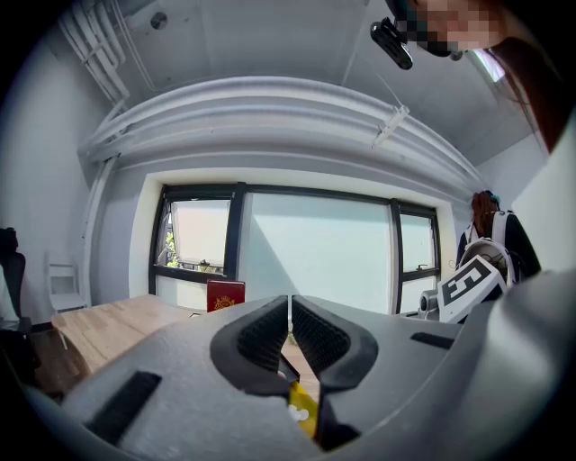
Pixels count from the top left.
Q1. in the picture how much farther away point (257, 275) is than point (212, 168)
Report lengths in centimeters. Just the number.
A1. 19.9

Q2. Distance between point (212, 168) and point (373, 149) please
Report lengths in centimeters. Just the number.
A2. 133.3

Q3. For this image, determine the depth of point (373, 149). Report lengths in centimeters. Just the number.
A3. 93.2

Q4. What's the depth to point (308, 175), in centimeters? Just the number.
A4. 105.1

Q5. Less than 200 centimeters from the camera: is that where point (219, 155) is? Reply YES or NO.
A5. YES

